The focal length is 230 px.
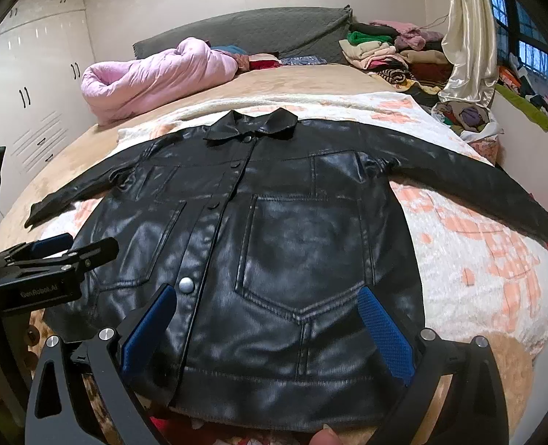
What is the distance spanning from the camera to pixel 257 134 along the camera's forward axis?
1.376 ft

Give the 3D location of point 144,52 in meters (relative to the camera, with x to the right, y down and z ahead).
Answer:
(-1.300, -1.747, 1.488)

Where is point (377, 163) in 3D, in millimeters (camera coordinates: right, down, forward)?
(147, -85, 287)

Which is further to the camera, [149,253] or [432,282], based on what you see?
[149,253]

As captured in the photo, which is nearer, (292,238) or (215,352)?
(215,352)

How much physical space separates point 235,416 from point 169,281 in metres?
0.144

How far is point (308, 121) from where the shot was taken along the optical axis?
1.453ft

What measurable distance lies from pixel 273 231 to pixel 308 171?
124 millimetres

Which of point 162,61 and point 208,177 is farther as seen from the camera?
point 162,61

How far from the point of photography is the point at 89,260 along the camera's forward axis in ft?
0.363

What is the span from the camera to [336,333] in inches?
6.20

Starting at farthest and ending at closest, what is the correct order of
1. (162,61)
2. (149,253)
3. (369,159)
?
(162,61), (369,159), (149,253)

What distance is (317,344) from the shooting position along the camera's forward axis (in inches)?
6.09

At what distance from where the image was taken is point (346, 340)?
0.153m

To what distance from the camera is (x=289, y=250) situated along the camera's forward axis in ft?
0.712

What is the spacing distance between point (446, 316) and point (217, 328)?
0.737 feet

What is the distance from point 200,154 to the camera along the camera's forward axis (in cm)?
40.0

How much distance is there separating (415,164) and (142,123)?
2.945 ft

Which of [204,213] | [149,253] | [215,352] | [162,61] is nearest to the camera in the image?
[215,352]

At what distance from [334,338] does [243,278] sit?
98mm

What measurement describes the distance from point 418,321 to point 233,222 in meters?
0.214

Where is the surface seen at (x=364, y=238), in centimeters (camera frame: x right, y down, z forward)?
(9.1, 1.5, 21.0)

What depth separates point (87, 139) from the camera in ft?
2.795
